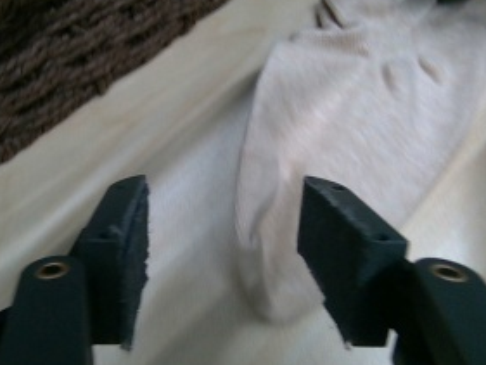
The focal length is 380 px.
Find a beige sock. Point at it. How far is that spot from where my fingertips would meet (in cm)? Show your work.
Where the fingertips would meet: pixel (223, 206), depth ≈ 11.4 cm
Beige sock: pixel (369, 87), depth ≈ 16.5 cm
Ahead = object depth - fingertip depth = 16.5 - 11.4 = 5.1 cm
Right of the fingertips ≈ 6.9 cm
Down from the fingertips ≈ -4.9 cm
Straight-line distance = √(ahead² + right² + down²) = √(5.1² + 6.9² + (-4.9)²) = 9.9 cm
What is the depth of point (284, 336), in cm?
12.0
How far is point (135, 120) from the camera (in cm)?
15.7
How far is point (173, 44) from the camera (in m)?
0.18
